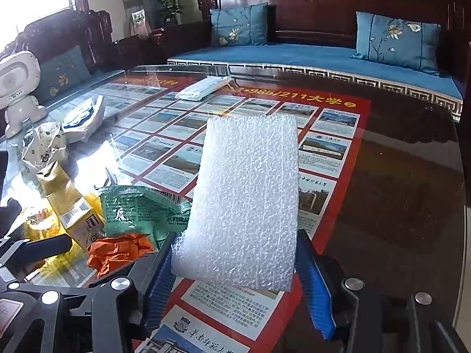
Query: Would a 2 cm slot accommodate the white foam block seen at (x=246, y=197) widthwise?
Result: no
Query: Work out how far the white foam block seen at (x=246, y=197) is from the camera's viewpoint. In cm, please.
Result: 11.1
